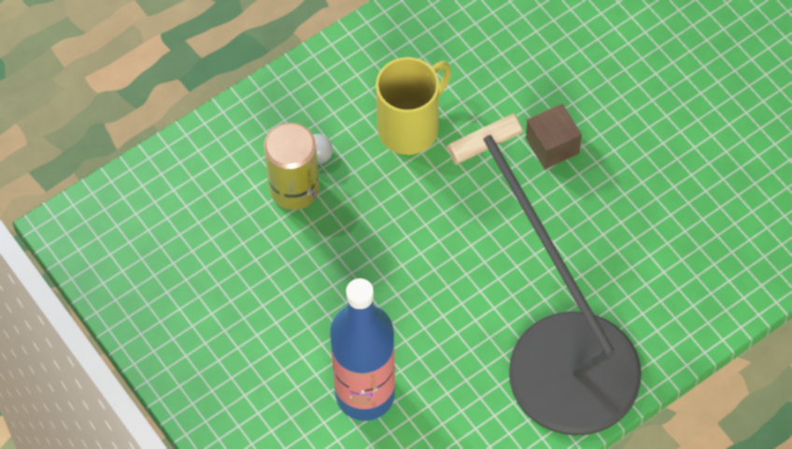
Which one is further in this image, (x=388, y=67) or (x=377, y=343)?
(x=388, y=67)

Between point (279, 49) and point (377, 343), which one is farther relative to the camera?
point (279, 49)

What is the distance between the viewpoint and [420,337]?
2.932 metres

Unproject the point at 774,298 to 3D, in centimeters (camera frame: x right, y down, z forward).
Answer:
(48.6, 9.5, 295.2)

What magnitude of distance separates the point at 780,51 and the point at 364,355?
793 mm

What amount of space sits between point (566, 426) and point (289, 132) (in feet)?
1.675

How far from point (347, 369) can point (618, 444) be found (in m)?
0.970

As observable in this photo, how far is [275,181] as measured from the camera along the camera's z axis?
116.40 inches

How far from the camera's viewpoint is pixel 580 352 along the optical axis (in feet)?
9.519

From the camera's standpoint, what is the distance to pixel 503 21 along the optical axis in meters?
3.144

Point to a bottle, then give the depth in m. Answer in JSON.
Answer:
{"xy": [362, 355], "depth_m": 2.709}

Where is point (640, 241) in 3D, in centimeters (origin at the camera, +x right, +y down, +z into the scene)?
(31.7, 2.2, 299.1)

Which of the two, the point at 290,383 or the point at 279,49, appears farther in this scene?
the point at 279,49

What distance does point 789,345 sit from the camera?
3683 mm

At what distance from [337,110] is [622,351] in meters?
0.512

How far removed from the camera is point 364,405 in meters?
2.836

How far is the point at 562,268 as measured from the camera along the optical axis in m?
2.734

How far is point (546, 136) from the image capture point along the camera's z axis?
3.002 metres

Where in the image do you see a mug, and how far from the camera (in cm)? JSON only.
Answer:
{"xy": [409, 104], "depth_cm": 308.2}
